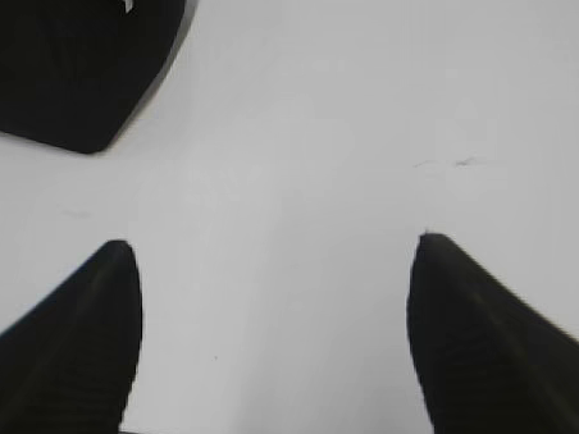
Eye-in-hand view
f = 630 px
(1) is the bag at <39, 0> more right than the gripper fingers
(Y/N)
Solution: N.
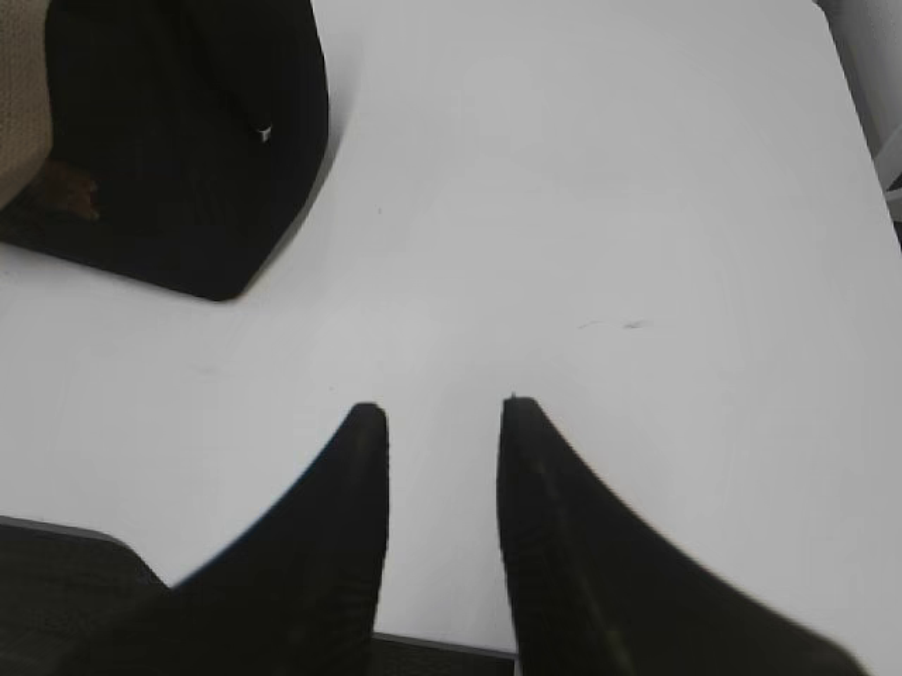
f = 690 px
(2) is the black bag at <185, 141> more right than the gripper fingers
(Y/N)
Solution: N.
